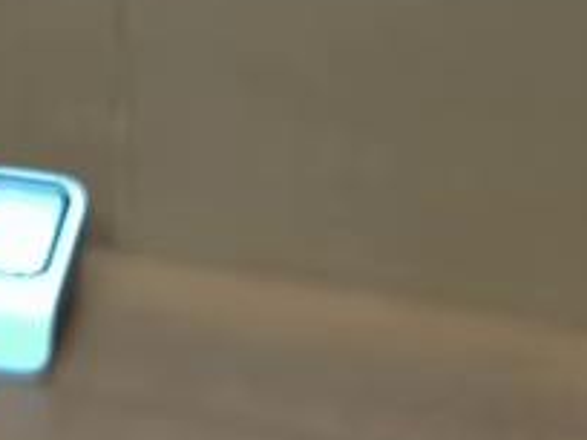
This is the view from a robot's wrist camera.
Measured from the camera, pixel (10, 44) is 0.680 metres away.
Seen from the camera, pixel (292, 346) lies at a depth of 0.686 metres.
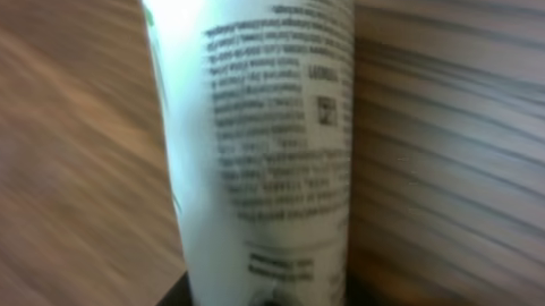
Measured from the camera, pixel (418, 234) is 0.097 metres away.
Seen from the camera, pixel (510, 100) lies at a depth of 0.089 metres.
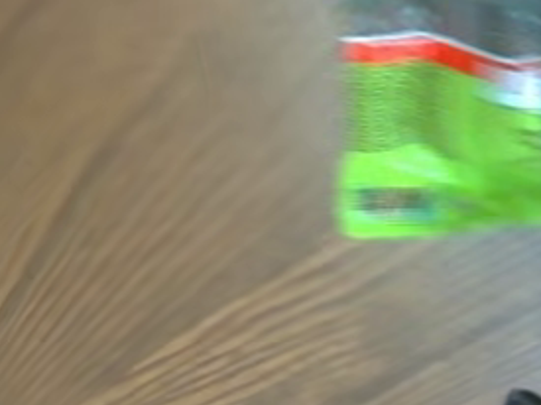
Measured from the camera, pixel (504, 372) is 0.309 metres away.
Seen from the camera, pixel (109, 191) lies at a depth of 0.376 metres.
